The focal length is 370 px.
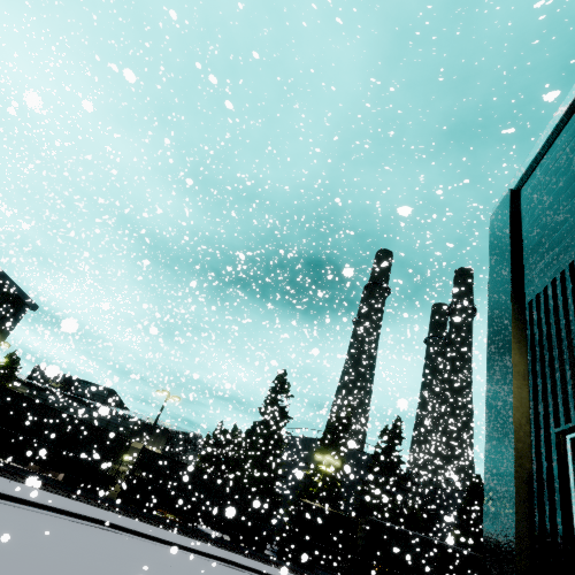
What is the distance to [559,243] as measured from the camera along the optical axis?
495 centimetres

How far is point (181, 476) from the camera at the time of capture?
2769 centimetres

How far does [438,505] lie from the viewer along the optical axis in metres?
45.9

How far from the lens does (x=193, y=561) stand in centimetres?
1394

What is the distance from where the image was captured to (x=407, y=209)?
456 centimetres

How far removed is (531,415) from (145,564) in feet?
36.5

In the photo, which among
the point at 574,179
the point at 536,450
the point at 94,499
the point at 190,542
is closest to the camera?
the point at 536,450

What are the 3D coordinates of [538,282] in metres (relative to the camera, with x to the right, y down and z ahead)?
(3.41, -0.04, 5.15)

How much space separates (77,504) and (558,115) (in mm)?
21990

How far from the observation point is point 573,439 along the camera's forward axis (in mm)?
3699

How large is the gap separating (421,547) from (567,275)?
28.9 m

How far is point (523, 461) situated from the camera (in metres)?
4.06

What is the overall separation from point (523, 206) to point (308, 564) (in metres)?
31.8

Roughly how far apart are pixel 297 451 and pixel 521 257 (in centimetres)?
4426

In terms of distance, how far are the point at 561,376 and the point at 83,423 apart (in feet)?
95.5

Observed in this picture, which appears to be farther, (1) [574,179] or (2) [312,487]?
(2) [312,487]

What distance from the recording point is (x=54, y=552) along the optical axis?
7.55 metres

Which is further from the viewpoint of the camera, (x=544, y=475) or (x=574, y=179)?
(x=574, y=179)

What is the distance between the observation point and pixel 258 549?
2792 centimetres

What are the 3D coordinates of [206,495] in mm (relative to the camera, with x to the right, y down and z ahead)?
(-6513, 16616, 27822)

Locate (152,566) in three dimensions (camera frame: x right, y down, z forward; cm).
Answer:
(-397, 818, 998)

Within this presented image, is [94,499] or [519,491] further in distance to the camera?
[94,499]

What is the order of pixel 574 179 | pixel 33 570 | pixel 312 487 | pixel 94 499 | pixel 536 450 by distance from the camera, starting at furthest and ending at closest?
pixel 312 487, pixel 94 499, pixel 33 570, pixel 574 179, pixel 536 450
